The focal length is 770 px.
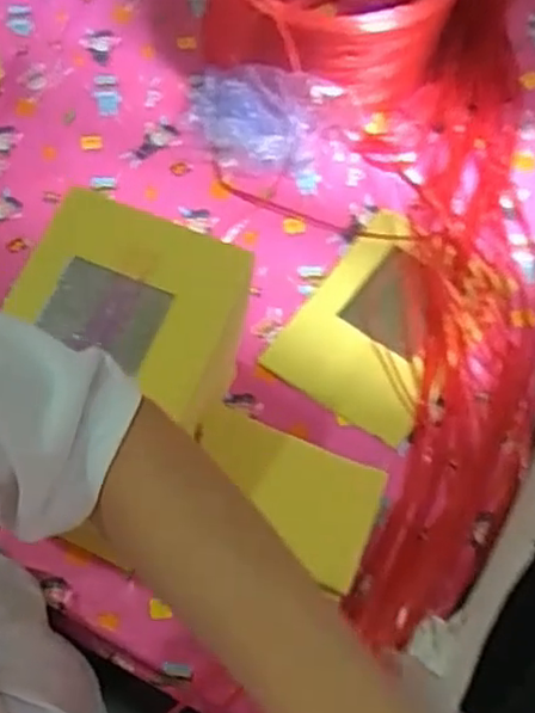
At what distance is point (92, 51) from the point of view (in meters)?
0.96

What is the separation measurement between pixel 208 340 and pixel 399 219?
327 mm

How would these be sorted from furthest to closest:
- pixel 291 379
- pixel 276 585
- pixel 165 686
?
1. pixel 291 379
2. pixel 165 686
3. pixel 276 585

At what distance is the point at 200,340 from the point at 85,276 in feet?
0.34

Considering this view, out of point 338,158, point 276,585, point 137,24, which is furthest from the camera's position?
point 137,24

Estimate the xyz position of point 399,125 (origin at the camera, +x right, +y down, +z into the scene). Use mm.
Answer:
(130, -238, 920)

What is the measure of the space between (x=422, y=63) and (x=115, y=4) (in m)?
0.38

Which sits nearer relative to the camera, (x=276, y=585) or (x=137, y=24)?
(x=276, y=585)

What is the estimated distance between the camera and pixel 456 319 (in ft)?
2.66

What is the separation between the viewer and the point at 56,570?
0.66 m

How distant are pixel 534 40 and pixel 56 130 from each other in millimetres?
550

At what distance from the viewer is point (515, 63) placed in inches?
38.05

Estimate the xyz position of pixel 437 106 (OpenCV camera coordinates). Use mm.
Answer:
(168, -255, 921)

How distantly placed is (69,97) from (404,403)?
537 millimetres

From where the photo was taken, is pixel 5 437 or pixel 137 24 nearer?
pixel 5 437

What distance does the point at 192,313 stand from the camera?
620mm

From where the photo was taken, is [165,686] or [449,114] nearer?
[165,686]

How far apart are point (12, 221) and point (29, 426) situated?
60.5 cm

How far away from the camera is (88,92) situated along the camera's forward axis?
3.115ft

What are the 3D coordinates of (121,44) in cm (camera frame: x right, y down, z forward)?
(-18.1, -36.0, 95.8)

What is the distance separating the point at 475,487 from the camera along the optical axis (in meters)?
0.74

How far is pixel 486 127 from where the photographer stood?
942 millimetres

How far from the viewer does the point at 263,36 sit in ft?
3.47
